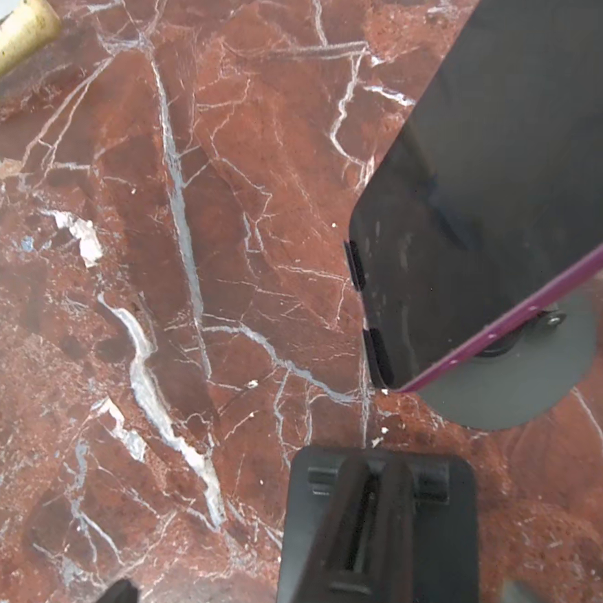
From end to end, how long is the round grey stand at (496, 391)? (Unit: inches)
2.7 inches
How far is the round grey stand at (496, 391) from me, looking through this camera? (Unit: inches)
7.4 inches
